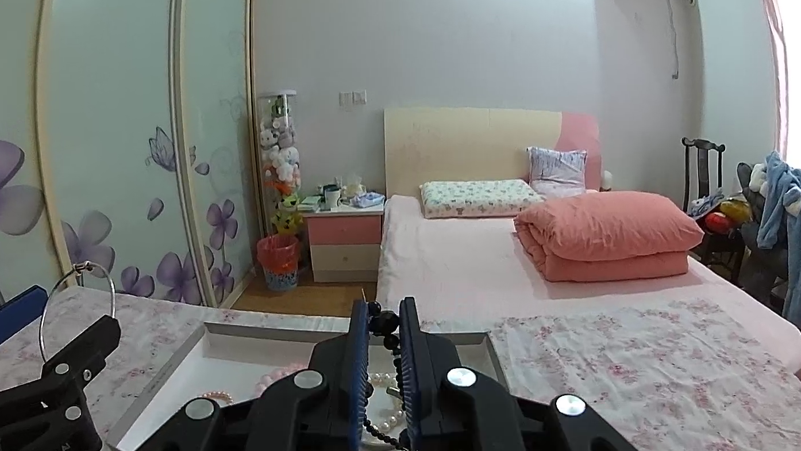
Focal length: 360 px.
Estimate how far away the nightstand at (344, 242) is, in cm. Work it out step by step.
True size ≈ 45.7 cm
Endpoints: (343, 205), (346, 281)
Size in pixels = sqrt((346 - 343)^2 + (281 - 205)^2) = 76 px
Distance from the camera = focal length * true size / size in pixels = 360 * 45.7 / 76 = 216.5 cm
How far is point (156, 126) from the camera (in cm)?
124.6
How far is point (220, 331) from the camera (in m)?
0.367
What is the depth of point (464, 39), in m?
2.024
